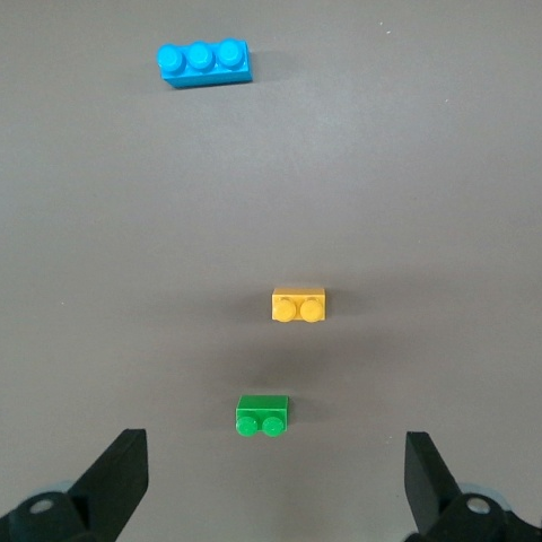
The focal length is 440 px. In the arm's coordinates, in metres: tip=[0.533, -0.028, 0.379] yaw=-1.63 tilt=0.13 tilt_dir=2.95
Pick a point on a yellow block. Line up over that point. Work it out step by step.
Yellow block: at (294, 304)
Where the gripper would land: (302, 260)
Offset right in the image ≈ -0.009 m
Offset up in the image ≈ -0.043 m
Image right, in the arm's axes = (cos(yaw), sin(yaw)) = (cos(-1.63), sin(-1.63)) = (-0.059, -0.998)
Image up, in the arm's axes = (-sin(yaw), cos(yaw)) = (0.998, -0.059)
Move = offset right × image right + offset up × image up = -0.009 × (-0.059, -0.998) + (-0.043) × (0.998, -0.059) = (-0.042, 0.012) m
New position = tip + move = (0.533, -0.028) + (-0.042, 0.012) = (0.491, -0.016) m
Length of the move = √((-0.042)² + 0.012²) = 0.044 m
Lined up to begin with (within 0.02 m)? 0.044 ≥ 0.02, so no
